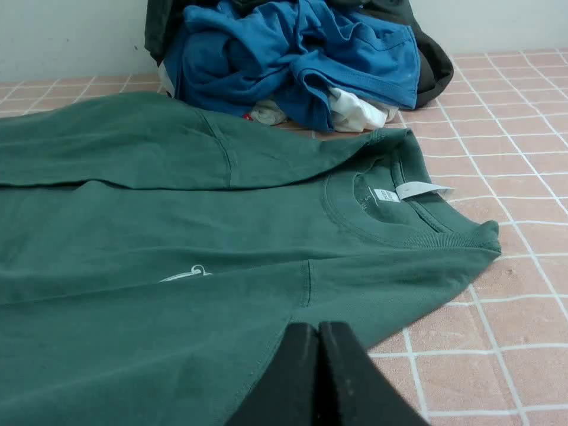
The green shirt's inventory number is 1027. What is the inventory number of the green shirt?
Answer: The green shirt's inventory number is 1027.
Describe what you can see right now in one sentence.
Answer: A dark green shirt is laid out on a pinkish surface with a grid of white lines, with a heap of blue, black and white clothes behind it and the dark tip of a gripper in front.
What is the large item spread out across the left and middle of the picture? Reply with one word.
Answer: Shirt
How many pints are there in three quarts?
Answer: There are six pints in three quarts.
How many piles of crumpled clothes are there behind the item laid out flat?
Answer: Just one
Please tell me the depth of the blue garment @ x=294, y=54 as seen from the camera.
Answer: 51.0 cm
